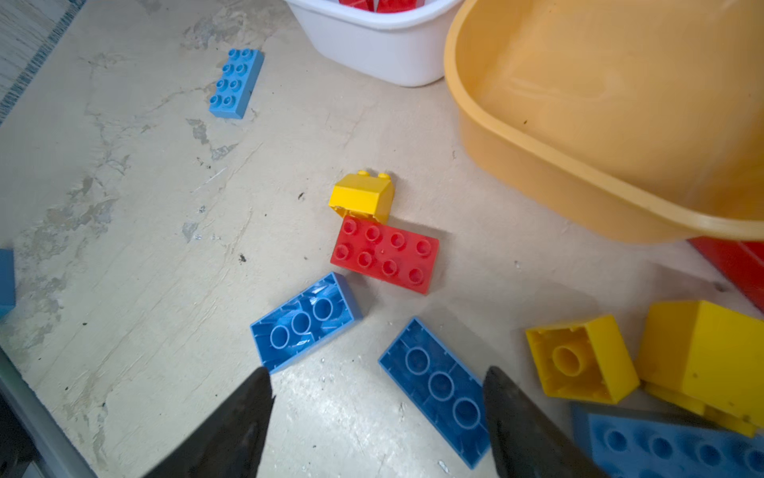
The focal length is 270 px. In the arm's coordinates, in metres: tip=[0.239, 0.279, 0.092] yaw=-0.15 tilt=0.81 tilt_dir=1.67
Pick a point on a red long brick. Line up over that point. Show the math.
Red long brick: pixel (386, 256)
Spot straight below the gripper: (401, 367)
Gap right in the picture ~ -0.007 m
Gap up in the picture ~ 0.060 m
Picture right, in the arm's axes = (cos(yaw), sin(yaw)) = (cos(-0.15), sin(-0.15)) = (0.989, -0.149)
Picture up, in the arm's axes = (-sin(yaw), cos(yaw)) = (0.149, 0.989)
Move = gap right * picture right + gap up * picture up = -0.007 * (0.989, -0.149) + 0.060 * (0.149, 0.989) = (0.002, 0.060) m
Target = tip + move = (0.239, 0.279) + (0.002, 0.060) = (0.241, 0.339) m
Length of the move = sqrt(0.002**2 + 0.060**2) = 0.060 m
Lined up before moving (within 0.02 m)? 0.060 >= 0.02, so no
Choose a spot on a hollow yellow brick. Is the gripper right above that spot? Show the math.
Hollow yellow brick: pixel (579, 357)
Spot straight below the gripper: (401, 367)
Gap right in the picture ~ 0.087 m
Gap up in the picture ~ 0.006 m
Picture right, in the arm's axes = (cos(yaw), sin(yaw)) = (cos(-0.15), sin(-0.15)) = (0.989, -0.149)
Picture up, in the arm's axes = (-sin(yaw), cos(yaw)) = (0.149, 0.989)
Move = gap right * picture right + gap up * picture up = 0.087 * (0.989, -0.149) + 0.006 * (0.149, 0.989) = (0.087, -0.007) m
Target = tip + move = (0.239, 0.279) + (0.087, -0.007) = (0.326, 0.272) m
Length of the move = sqrt(0.087**2 + (-0.007)**2) = 0.087 m
Lined up (within 0.02 m)? 0.087 >= 0.02, so no
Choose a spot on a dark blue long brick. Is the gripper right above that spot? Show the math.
Dark blue long brick: pixel (438, 386)
Spot straight below the gripper: (401, 367)
Gap right in the picture ~ 0.019 m
Gap up in the picture ~ -0.008 m
Picture right, in the arm's axes = (cos(yaw), sin(yaw)) = (cos(-0.15), sin(-0.15)) = (0.989, -0.149)
Picture up, in the arm's axes = (-sin(yaw), cos(yaw)) = (0.149, 0.989)
Move = gap right * picture right + gap up * picture up = 0.019 * (0.989, -0.149) + (-0.008) * (0.149, 0.989) = (0.018, -0.011) m
Target = tip + move = (0.239, 0.279) + (0.018, -0.011) = (0.257, 0.268) m
Length of the move = sqrt(0.018**2 + (-0.011)**2) = 0.021 m
Lined up (within 0.02 m)? 0.021 >= 0.02, so no
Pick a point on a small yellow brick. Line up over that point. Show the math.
Small yellow brick: pixel (361, 198)
Spot straight below the gripper: (401, 367)
Gap right in the picture ~ -0.019 m
Gap up in the picture ~ 0.090 m
Picture right, in the arm's axes = (cos(yaw), sin(yaw)) = (cos(-0.15), sin(-0.15)) = (0.989, -0.149)
Picture up, in the arm's axes = (-sin(yaw), cos(yaw)) = (0.149, 0.989)
Move = gap right * picture right + gap up * picture up = -0.019 * (0.989, -0.149) + 0.090 * (0.149, 0.989) = (-0.005, 0.092) m
Target = tip + move = (0.239, 0.279) + (-0.005, 0.092) = (0.234, 0.371) m
Length of the move = sqrt((-0.005)**2 + 0.092**2) = 0.092 m
Lined up before moving (within 0.02 m)? 0.092 >= 0.02, so no
